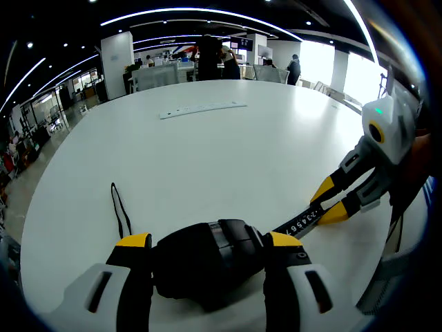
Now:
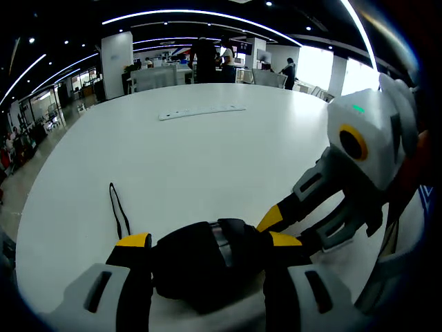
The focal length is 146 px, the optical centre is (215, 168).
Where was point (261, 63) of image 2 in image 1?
[262, 59]
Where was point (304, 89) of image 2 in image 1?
[307, 84]
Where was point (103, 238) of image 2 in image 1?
[104, 238]
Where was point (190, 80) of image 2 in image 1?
[192, 78]
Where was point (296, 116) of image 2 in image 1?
[299, 112]
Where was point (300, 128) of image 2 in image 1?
[303, 123]
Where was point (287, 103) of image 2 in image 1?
[290, 98]
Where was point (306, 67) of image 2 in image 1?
[307, 62]
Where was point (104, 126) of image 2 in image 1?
[106, 126]
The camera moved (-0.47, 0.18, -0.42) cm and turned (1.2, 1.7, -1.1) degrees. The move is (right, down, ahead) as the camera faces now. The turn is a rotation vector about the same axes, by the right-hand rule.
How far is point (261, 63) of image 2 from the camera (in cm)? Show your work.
In image 1: (262, 59)
Lens distortion: too large to triangulate
Depth by eye ≈ 332.9 cm
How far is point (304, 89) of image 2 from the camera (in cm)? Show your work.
In image 1: (307, 84)
Lens distortion: too large to triangulate
Depth by eye ≈ 369.4 cm
